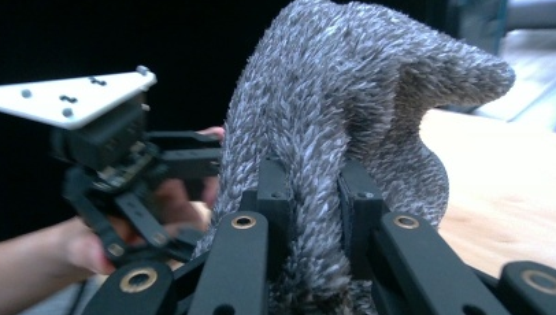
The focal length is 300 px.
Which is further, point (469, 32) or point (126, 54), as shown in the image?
point (469, 32)

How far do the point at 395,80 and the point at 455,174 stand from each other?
0.362 m

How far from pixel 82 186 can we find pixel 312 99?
0.552 feet

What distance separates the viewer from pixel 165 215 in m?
0.231

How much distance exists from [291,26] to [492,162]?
41.0 centimetres

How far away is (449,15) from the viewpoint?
3.956 ft

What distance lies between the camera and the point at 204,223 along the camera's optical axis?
251mm

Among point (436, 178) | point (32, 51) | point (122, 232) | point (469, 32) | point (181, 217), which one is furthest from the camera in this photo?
point (469, 32)

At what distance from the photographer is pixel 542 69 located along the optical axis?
82.29 inches

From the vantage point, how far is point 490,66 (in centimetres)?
9.2

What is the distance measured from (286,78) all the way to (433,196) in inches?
3.51

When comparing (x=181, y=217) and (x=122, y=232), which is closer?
(x=122, y=232)

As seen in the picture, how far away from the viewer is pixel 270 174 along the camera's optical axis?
8.5cm

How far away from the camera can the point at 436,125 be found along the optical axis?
0.504 metres

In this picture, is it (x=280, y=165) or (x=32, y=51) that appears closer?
(x=280, y=165)

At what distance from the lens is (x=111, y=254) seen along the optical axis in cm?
15.9

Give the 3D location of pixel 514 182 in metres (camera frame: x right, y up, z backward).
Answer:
(0.286, -0.031, -0.353)

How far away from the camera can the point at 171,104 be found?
78.7 cm

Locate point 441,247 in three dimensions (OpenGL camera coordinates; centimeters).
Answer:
(3.4, -1.9, -6.1)

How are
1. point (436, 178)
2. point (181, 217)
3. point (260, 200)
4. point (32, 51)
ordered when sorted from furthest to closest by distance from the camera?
point (32, 51) > point (181, 217) > point (436, 178) > point (260, 200)

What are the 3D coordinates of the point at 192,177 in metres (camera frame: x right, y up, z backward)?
(-0.062, -0.014, -0.218)

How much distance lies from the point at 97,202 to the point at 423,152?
0.618 ft

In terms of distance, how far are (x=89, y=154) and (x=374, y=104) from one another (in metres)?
0.167
